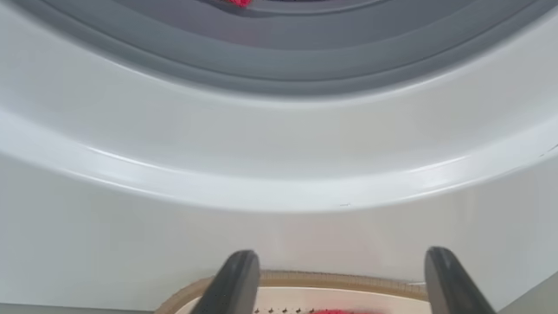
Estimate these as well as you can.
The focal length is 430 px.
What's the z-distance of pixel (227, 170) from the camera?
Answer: 27.6 cm
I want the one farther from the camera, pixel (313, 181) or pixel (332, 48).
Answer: pixel (313, 181)
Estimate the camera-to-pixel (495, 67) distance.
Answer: 21.1 cm
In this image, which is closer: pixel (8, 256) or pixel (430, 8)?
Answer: pixel (430, 8)
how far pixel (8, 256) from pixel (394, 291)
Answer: 30.5 cm
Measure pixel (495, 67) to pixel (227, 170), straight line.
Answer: 16.8 cm
